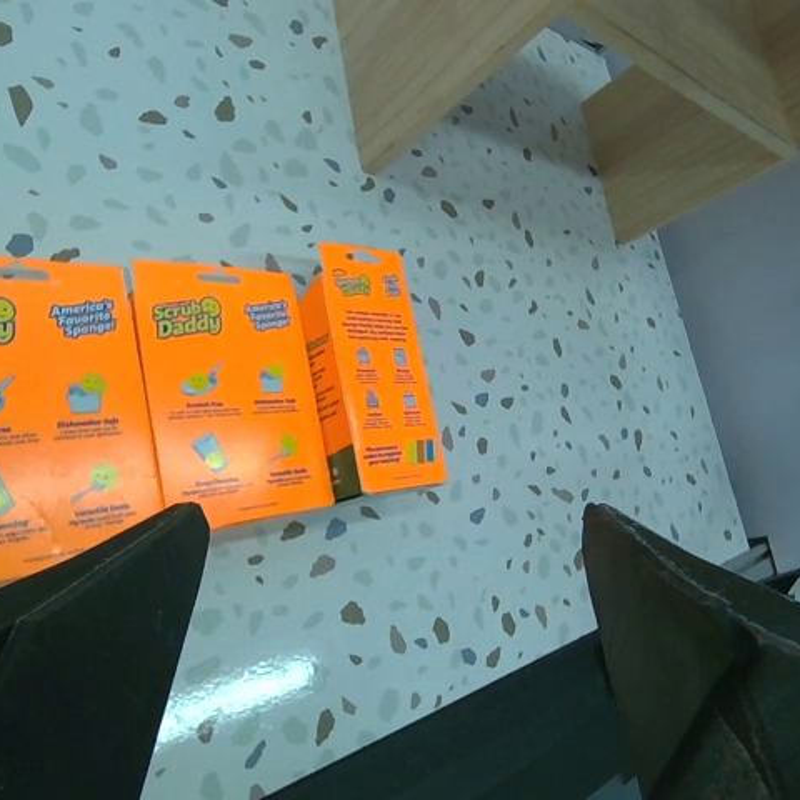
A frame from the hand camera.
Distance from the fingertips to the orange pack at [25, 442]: 22.7 cm.
